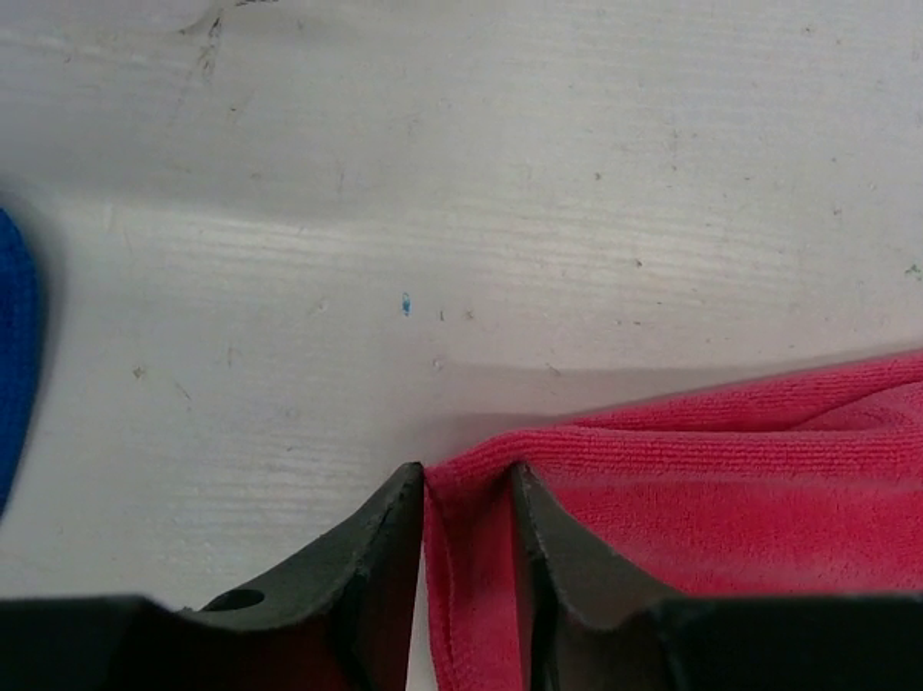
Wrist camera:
Q: Suppose a sheet of paper hides the photo's left half. Would most of the cloth at (834,479) be hidden?
A: no
Q: Which side of centre would the blue towel at (19,275) appear on in a copy of this photo wrongly mirrored left-to-right twice, left or right?
A: left
